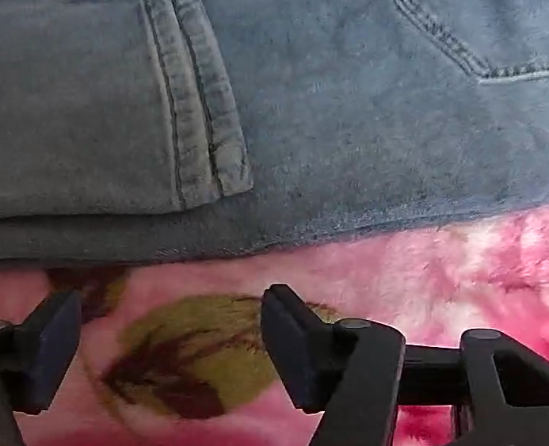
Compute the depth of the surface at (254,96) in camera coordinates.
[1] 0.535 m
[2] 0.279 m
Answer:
[2]
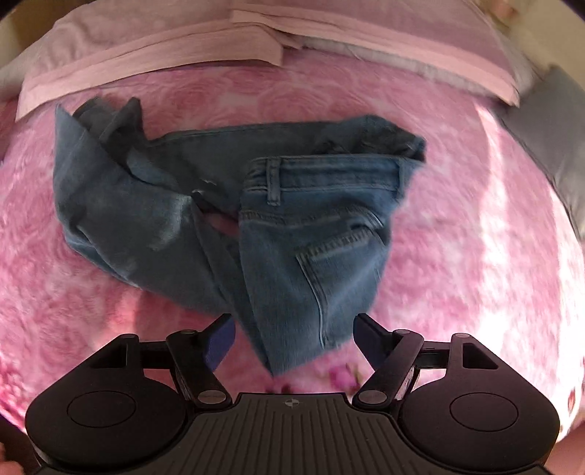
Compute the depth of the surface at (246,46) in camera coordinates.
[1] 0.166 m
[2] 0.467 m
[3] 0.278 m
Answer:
[2]
